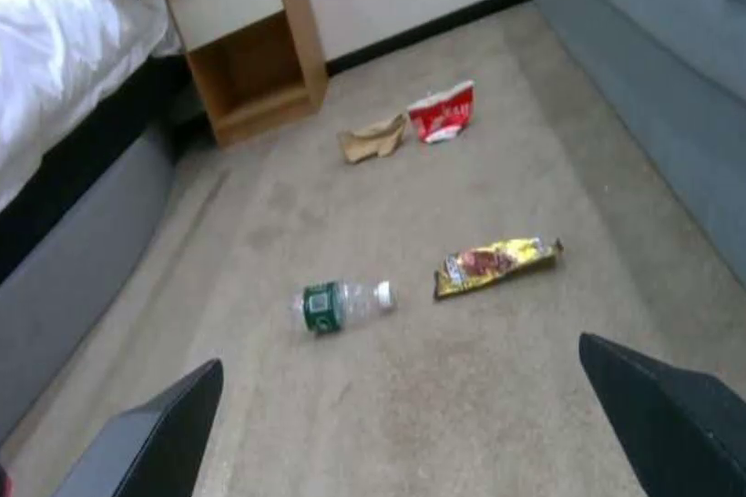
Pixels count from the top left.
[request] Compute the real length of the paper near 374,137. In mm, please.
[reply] 171 millimeters or so.
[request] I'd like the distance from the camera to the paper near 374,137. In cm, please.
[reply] Looks like 120 centimeters.
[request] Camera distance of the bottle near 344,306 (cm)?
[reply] 76 centimeters or so.
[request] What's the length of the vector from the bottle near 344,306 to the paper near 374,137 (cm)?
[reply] About 55 centimeters apart.
